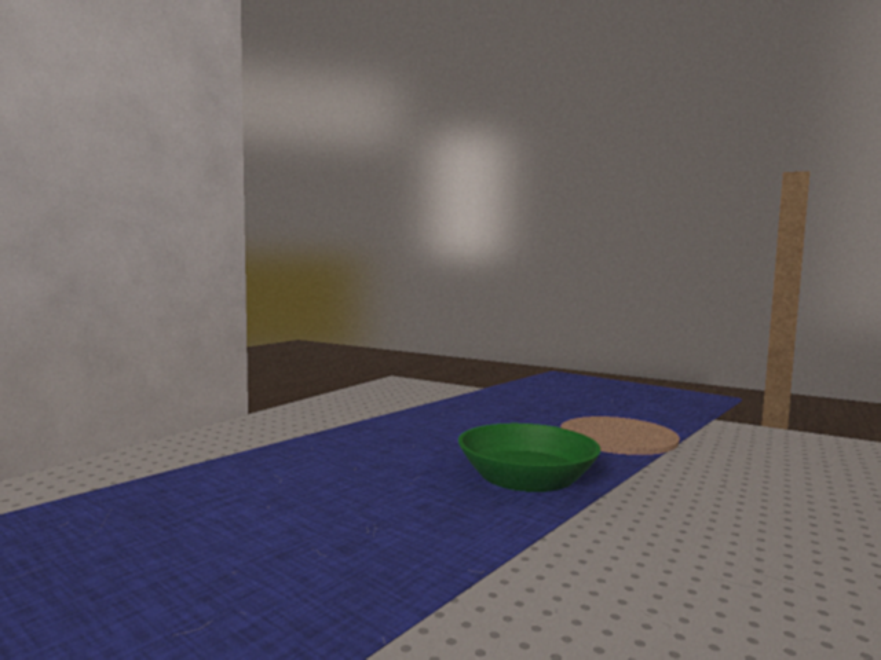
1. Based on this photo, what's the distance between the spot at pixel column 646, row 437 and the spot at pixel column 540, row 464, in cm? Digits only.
11.2
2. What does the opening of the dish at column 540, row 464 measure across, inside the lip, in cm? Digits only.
8.2
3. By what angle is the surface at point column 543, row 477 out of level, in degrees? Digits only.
55
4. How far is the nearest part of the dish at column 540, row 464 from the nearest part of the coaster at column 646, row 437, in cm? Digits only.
3.7
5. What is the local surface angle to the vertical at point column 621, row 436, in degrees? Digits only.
90
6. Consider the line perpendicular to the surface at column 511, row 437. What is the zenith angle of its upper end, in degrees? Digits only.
55
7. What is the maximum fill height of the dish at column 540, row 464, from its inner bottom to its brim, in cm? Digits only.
1.6
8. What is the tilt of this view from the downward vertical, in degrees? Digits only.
84
